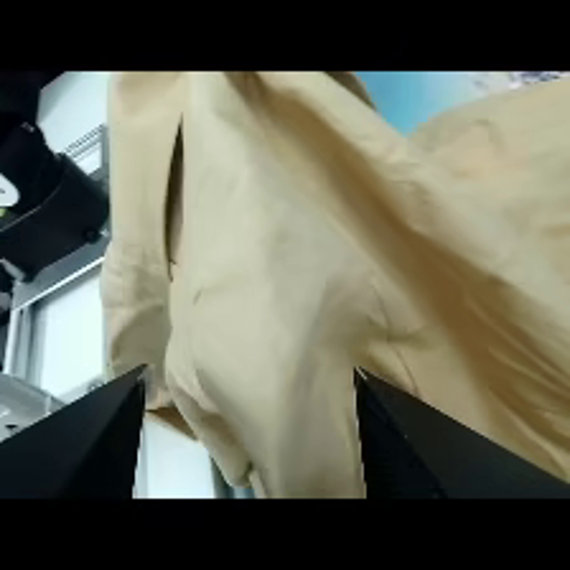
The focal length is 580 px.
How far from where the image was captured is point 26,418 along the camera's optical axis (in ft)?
1.620

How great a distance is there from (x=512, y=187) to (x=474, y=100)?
4.65 inches

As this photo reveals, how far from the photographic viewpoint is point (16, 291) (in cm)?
75.6

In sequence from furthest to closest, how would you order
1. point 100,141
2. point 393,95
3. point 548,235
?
point 100,141, point 393,95, point 548,235

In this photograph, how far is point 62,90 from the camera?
1075 millimetres

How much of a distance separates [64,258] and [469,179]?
490 millimetres

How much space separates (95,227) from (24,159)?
11.2cm

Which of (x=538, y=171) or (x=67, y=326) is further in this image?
(x=67, y=326)

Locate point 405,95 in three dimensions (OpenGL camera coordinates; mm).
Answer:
(153, 213, -565)

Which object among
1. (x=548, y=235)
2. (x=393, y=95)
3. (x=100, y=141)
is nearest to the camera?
(x=548, y=235)

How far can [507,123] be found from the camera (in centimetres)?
48.3

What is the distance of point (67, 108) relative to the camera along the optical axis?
101.5 cm

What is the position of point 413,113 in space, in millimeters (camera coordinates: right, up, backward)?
(156, 190, -547)

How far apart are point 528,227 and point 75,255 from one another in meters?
0.518

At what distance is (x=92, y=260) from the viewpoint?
27.50 inches

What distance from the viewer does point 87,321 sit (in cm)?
64.9

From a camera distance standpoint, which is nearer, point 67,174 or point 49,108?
point 67,174

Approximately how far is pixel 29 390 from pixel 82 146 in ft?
1.664

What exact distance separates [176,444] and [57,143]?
2.172ft

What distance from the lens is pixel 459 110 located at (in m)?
0.521

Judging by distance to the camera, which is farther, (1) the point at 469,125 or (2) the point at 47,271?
(2) the point at 47,271

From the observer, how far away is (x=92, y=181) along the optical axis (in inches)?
29.04

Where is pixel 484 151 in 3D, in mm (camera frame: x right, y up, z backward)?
(194, 135, -479)
